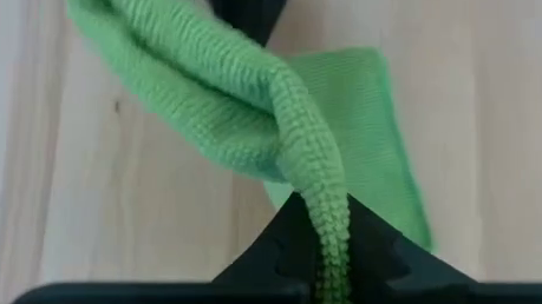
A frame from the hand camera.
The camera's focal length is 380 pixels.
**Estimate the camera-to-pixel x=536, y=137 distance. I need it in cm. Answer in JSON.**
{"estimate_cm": 22.0}

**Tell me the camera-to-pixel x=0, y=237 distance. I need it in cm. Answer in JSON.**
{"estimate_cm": 20.2}

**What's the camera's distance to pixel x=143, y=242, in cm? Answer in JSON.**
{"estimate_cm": 20.4}

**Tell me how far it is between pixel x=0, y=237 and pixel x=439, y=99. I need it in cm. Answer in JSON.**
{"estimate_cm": 24.9}

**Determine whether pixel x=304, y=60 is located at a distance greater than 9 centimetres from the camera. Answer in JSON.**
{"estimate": true}

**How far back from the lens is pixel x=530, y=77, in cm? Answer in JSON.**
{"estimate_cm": 22.3}

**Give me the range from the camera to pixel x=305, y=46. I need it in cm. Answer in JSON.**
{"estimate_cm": 21.7}

